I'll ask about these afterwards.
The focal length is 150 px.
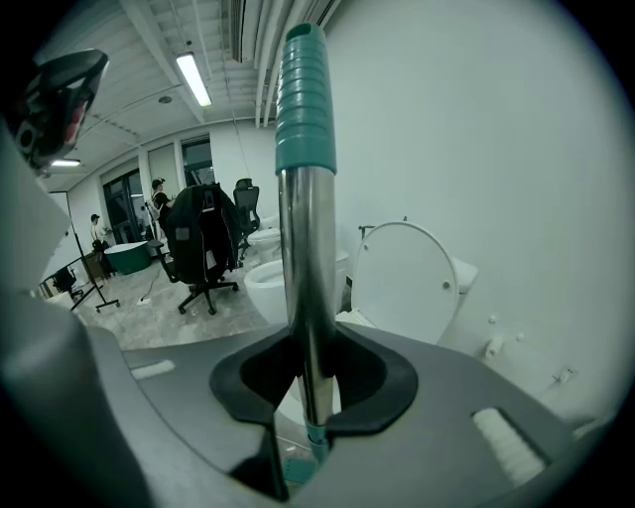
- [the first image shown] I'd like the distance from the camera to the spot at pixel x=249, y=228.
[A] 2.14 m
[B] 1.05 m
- A
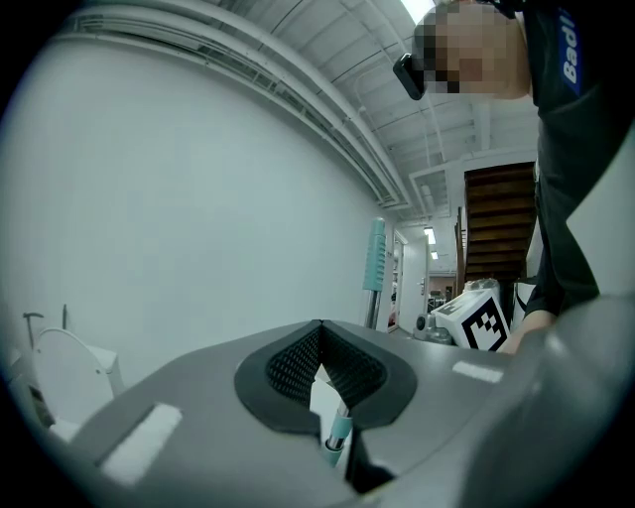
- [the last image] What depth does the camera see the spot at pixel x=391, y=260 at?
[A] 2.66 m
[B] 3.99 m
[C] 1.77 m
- A
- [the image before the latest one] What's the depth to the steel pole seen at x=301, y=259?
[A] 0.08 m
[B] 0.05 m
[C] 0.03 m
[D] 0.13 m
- A
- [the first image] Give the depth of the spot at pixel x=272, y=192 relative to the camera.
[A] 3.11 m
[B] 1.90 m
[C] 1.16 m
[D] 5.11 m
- A
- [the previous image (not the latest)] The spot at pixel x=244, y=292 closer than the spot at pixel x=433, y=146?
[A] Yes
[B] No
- B
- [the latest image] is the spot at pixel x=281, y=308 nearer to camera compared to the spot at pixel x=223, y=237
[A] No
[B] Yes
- A
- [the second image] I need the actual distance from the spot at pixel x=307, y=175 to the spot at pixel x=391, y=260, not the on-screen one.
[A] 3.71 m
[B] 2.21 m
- B
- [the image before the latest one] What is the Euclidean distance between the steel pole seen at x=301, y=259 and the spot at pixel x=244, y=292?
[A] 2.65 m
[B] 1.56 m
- B
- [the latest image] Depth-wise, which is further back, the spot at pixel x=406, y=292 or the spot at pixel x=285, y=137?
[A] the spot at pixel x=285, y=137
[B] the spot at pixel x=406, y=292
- B
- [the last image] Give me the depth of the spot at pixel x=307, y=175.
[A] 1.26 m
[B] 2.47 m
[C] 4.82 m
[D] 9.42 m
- A
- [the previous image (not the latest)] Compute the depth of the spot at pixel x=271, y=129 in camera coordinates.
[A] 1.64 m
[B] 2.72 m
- B
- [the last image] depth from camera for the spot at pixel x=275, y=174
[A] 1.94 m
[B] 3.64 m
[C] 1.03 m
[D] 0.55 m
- C
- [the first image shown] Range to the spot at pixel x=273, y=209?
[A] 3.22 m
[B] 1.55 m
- A
